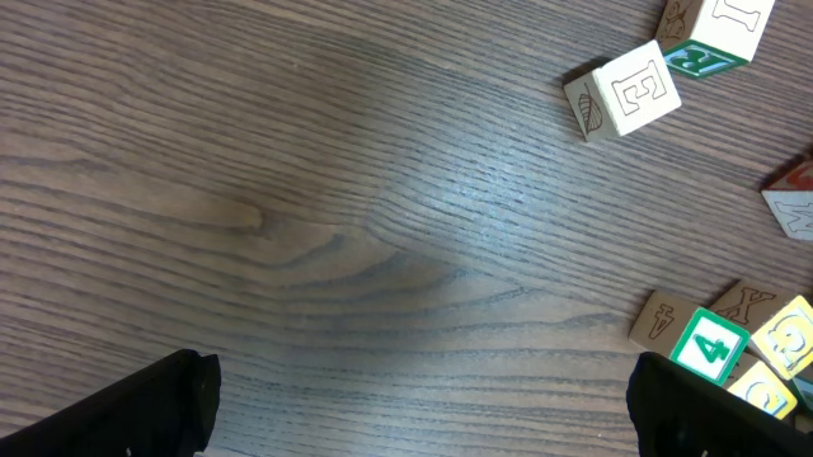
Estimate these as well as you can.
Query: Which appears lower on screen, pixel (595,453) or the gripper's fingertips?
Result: pixel (595,453)
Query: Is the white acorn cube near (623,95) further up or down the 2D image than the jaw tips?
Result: up
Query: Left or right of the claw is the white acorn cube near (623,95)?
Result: right
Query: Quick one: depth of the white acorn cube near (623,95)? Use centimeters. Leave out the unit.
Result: 17.2
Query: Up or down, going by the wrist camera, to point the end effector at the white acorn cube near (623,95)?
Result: up
